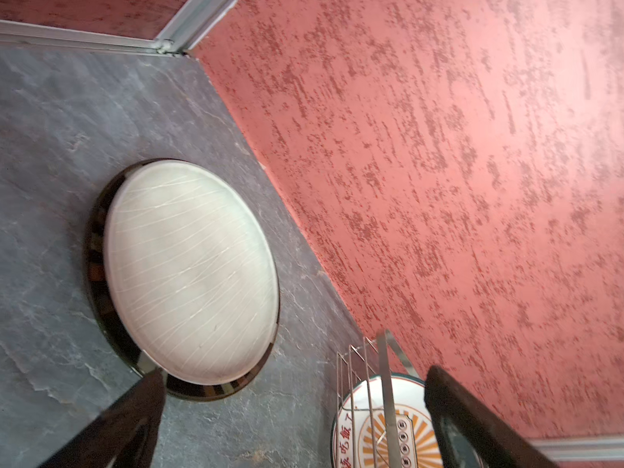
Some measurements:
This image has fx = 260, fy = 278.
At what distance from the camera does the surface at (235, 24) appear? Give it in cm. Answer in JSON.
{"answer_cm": 41.8}
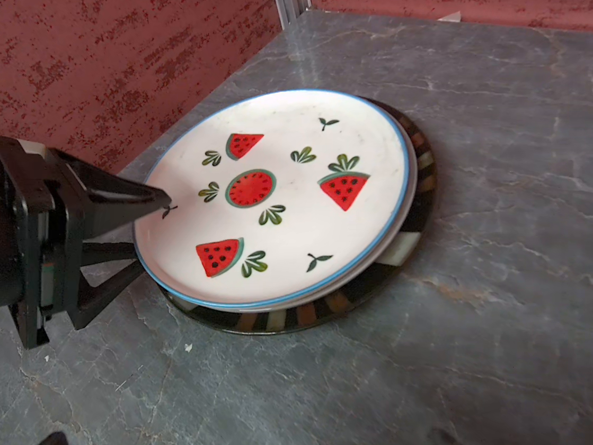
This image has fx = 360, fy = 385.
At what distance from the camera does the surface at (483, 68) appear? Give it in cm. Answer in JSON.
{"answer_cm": 35.0}
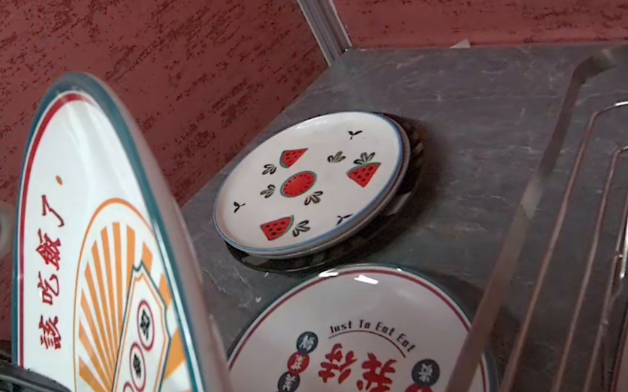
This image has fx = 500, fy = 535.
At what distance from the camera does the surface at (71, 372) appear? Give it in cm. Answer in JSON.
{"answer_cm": 19.6}
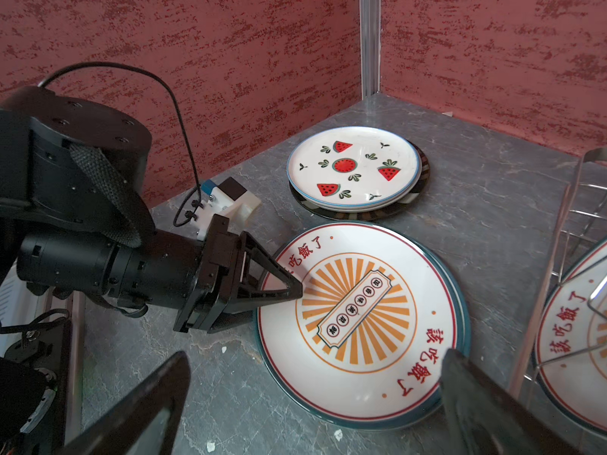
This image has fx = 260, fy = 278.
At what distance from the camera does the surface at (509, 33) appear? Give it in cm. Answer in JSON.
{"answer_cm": 39.4}
